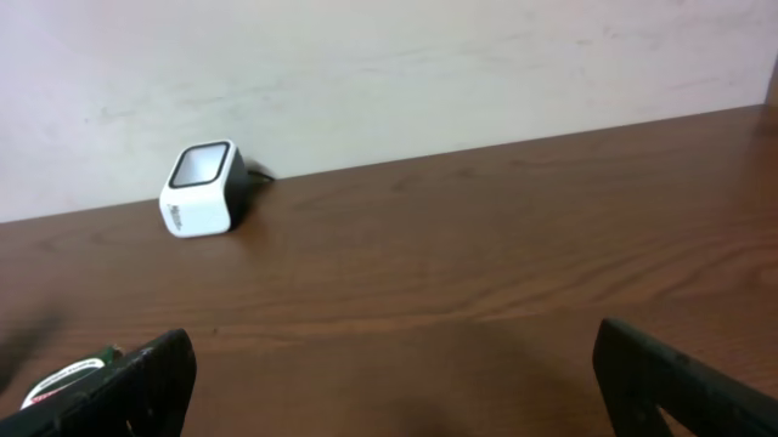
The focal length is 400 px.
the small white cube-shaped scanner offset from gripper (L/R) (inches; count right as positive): -9
